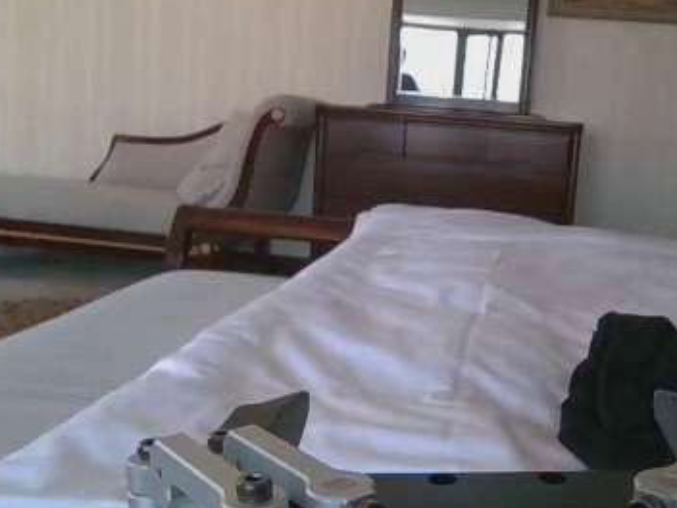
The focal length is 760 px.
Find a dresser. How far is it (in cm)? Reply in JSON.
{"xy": [381, 154], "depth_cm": 325.4}
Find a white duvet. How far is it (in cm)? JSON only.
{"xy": [435, 337], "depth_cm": 75.6}
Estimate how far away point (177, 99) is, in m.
3.804
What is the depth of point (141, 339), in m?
1.247
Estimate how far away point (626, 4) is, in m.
3.518
